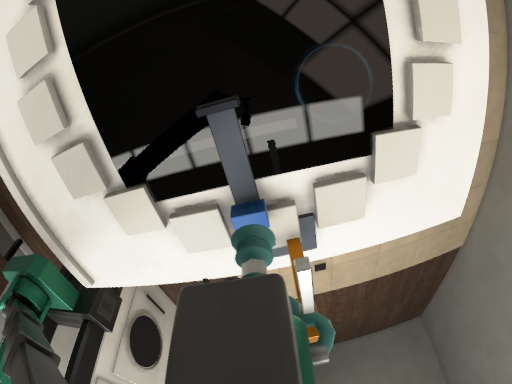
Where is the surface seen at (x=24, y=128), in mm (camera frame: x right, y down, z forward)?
(-431, -118, 288)

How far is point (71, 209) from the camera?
1.288 feet

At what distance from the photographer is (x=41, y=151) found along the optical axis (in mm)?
318

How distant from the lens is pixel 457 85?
285 millimetres

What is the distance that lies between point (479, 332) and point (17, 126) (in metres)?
3.71

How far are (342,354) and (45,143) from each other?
13.557 feet

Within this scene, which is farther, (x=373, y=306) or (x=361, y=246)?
(x=373, y=306)

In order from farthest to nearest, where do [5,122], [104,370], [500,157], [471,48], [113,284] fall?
[500,157] > [104,370] > [113,284] > [5,122] > [471,48]

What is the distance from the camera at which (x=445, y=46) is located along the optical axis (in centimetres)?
25.1

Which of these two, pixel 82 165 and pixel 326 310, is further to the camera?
pixel 326 310

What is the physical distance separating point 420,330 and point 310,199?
13.845ft

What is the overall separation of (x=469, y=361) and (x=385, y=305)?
5.063 feet

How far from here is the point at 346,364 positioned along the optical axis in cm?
283.3

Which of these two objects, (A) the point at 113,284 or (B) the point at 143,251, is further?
(A) the point at 113,284

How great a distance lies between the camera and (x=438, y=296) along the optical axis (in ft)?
8.33

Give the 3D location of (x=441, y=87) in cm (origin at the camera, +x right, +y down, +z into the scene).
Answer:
(28.8, -16.2, 27.1)

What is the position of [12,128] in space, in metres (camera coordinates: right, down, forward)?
(-0.472, -0.123, 0.282)

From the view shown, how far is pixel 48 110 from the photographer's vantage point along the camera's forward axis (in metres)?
0.26

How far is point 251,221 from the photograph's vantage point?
36.2cm

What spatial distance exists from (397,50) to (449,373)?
423.9cm

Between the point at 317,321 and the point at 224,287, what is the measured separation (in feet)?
0.15

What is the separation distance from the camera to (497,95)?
1080 millimetres

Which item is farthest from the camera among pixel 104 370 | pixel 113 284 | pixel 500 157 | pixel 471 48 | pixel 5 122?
pixel 500 157
